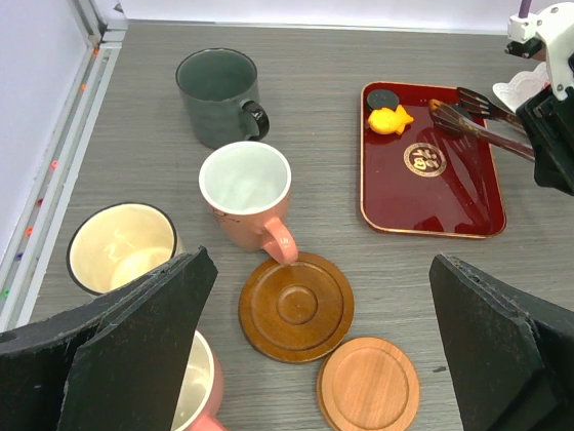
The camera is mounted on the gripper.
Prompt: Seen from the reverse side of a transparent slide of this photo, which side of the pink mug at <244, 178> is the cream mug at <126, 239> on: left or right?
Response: right

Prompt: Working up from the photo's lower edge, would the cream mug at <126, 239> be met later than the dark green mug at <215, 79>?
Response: no

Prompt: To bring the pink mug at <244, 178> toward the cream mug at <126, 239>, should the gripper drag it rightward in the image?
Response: no

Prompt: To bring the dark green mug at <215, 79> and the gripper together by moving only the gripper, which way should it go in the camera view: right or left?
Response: left

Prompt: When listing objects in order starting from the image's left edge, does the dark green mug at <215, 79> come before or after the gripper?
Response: before

